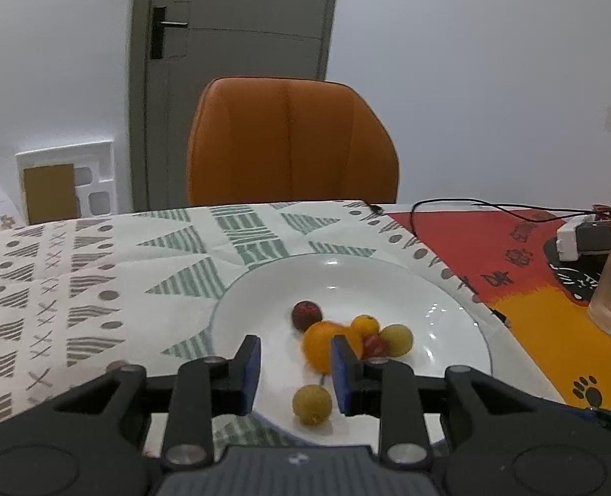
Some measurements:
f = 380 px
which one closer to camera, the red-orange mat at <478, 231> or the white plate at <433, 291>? the white plate
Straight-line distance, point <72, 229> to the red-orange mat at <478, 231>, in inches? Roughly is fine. 24 in
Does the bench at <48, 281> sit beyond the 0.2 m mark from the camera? yes
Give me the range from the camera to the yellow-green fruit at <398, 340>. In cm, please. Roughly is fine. 28 cm
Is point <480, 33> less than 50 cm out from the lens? no
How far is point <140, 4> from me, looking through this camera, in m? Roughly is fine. 1.20 m
